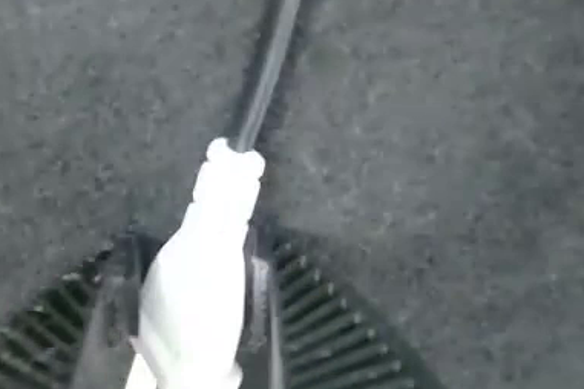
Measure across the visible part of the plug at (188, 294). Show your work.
Actual span ≈ 1.8 cm
Edge pixels: (142, 289), (244, 302)
Span in the image = √((244 − 142)² + (302 − 289)²) = 103 px
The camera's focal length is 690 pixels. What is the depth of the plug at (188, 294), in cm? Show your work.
Distance from the camera = focal length × actual span / span in the image = 690 × 1.8 / 103 = 12.1 cm
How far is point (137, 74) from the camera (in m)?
0.105
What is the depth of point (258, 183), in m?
0.112
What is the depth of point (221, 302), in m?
0.114
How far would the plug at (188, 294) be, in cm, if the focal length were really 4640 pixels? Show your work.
Distance from the camera = focal length × actual span / span in the image = 4640 × 1.8 / 103 = 81.1 cm
